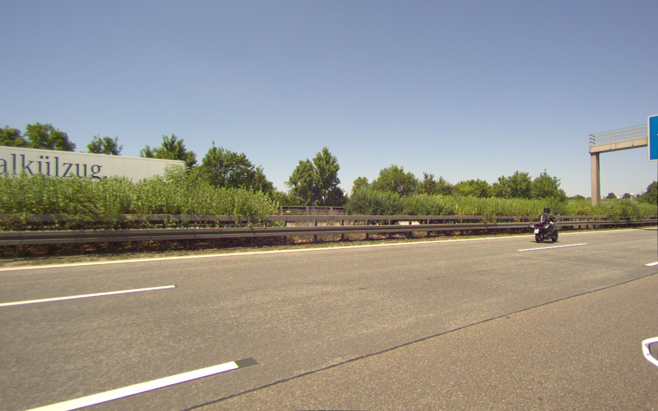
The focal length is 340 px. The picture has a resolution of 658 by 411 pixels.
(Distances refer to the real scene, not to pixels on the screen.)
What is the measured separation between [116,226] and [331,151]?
32824 mm

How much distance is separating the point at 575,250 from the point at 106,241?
15.4m

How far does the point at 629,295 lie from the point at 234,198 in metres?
10.4

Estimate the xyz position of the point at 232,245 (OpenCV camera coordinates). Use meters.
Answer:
(-3.29, 1.18, 11.16)

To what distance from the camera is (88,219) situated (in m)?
10.1

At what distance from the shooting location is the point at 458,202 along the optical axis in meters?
19.2

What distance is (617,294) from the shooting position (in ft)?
19.3

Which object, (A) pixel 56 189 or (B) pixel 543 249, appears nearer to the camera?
(A) pixel 56 189

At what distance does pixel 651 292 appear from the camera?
6.20 meters

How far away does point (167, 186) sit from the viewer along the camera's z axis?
413 inches

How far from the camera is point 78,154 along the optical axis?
18036mm

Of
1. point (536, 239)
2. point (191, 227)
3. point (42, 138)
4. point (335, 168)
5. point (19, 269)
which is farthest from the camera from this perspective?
point (335, 168)

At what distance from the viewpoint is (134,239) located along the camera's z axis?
10.1 meters

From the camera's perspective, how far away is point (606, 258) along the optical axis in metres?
10.2

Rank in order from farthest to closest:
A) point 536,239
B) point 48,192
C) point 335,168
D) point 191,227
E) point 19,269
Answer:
point 335,168, point 536,239, point 191,227, point 48,192, point 19,269

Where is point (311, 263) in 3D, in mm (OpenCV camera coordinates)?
(-488, 1321, 8294)

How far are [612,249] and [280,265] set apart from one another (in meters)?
12.3

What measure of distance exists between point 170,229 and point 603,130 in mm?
35185

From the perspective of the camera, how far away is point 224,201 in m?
11.4

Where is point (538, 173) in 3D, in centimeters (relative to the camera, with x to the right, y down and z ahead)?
(4199, -678, 6854)

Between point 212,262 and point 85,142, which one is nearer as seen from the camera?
point 212,262

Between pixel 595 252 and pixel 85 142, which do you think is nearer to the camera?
pixel 595 252

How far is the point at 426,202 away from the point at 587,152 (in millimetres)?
22640
